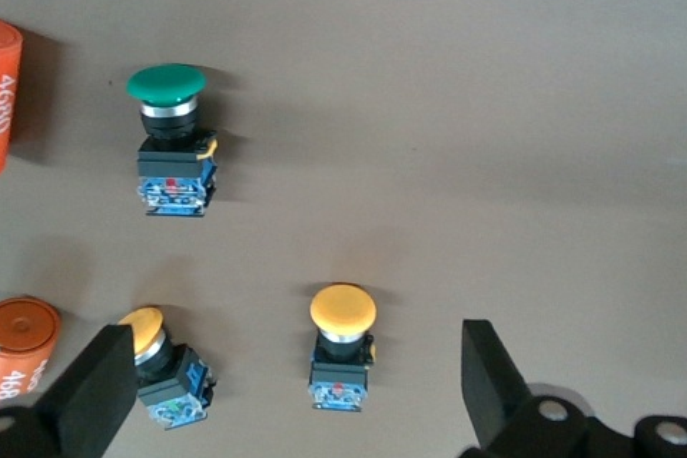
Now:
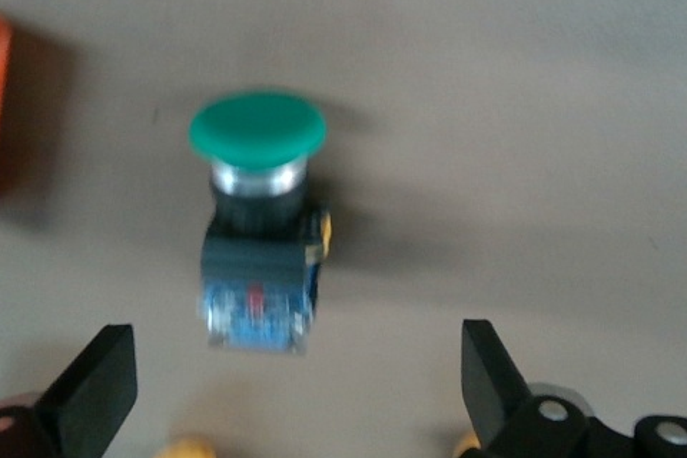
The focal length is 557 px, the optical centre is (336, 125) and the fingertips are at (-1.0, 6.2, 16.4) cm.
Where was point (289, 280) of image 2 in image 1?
[189, 172]
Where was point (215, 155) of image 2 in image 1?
[141, 97]
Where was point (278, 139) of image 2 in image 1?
[177, 86]
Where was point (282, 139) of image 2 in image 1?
[179, 86]
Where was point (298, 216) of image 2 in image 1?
[193, 136]
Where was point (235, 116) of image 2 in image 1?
[153, 75]
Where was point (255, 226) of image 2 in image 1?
[166, 141]
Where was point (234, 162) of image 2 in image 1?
[152, 100]
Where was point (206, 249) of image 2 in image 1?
[140, 157]
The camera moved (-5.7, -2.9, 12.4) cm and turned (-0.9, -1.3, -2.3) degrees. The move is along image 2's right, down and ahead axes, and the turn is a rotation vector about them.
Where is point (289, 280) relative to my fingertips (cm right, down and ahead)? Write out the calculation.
Match in image 1: (189, 172)
Lens distortion: small
Corrected for the turn = (189, 172) rotated by (0.9, 1.3, 2.3) degrees = (201, 157)
Parallax in y = 157 − 280 = -123 px
Pixels from centre = 157 − 125 = 32 px
Depth = (focal length × move down − pixels from centre × move ahead) ÷ parallax = (557 × (-2.9) − 32 × 12.4) ÷ (-123) = (-1615.3 − 396.8) ÷ (-123) = -2012.1 ÷ (-123) = 16.4 cm
Right of the camera = (x − centre x) × depth ÷ focal length = (289 − 336) × 16.4 ÷ 557 = -1.4 cm
Down from the camera = (y − centre y) × depth ÷ focal length = (280 − 125) × 16.4 ÷ 557 = 4.6 cm
Offset = (right, down, depth) − fingertips = (-1.4, 4.6, 16.4) − (-1.0, 6.2, 16.4) = (-0.4, -1.6, 0.0) cm
Between the fingers? maybe
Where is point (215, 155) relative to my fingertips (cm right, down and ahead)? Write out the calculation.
Match in image 1: (141, 97)
Lens distortion: small
Corrected for the turn = (141, 97) rotated by (0.9, 1.3, 2.3) degrees = (156, 81)
Parallax in y = 81 − 155 = -74 px
Pixels from centre = 81 − 125 = -44 px
Depth = (focal length × move down − pixels from centre × move ahead) ÷ parallax = (557 × (-2.9) − (-44) × 12.4) ÷ (-74) = (-1615.3 − (-545.6)) ÷ (-74) = -1069.7 ÷ (-74) = 14.5 cm
Right of the camera = (x − centre x) × depth ÷ focal length = (215 − 336) × 14.5 ÷ 557 = -3.1 cm
Down from the camera = (y − centre y) × depth ÷ focal length = (155 − 125) × 14.5 ÷ 557 = 0.8 cm
Offset = (right, down, depth) − fingertips = (-3.1, 0.8, 14.5) − (-1.0, 6.2, 16.4) = (-2.1, -5.4, -1.9) cm
Between the fingers? no
